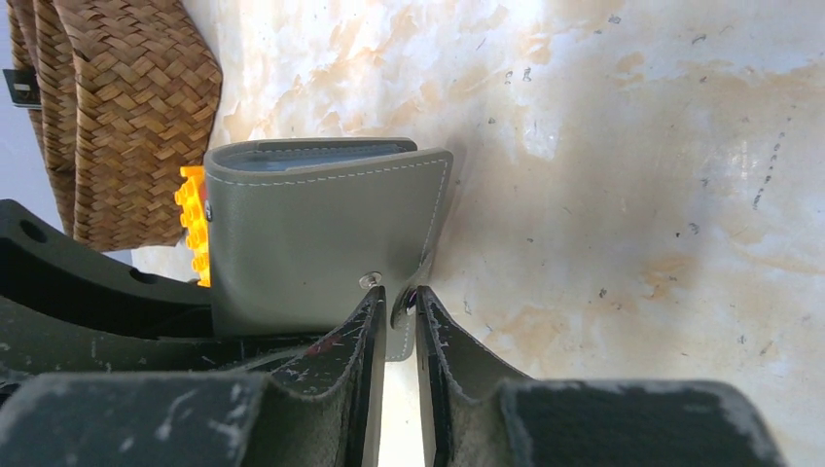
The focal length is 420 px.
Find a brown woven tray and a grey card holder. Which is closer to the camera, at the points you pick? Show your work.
Brown woven tray: pixel (116, 53), depth ≈ 24.0 cm
Grey card holder: pixel (325, 206), depth ≈ 12.4 cm
Comparison: 12.4 < 24.0
Closer: grey card holder
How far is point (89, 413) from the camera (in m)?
0.03
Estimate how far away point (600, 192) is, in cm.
12.6
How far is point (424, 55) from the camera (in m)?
0.16
